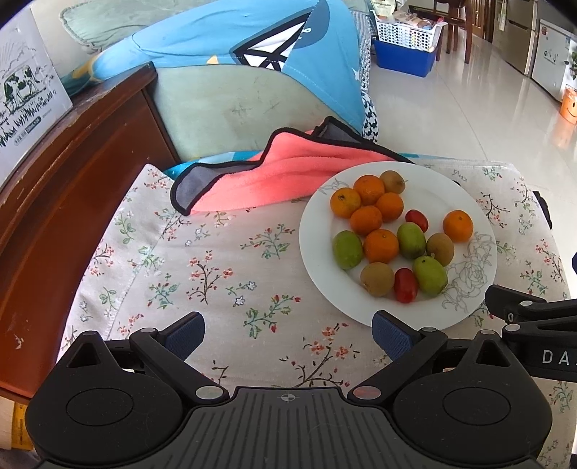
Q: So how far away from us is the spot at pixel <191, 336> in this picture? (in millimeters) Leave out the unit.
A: 119
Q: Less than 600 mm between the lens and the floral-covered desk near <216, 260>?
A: yes
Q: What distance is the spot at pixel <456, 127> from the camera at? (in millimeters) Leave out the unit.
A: 913
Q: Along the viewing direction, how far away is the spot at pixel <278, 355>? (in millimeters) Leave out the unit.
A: 210
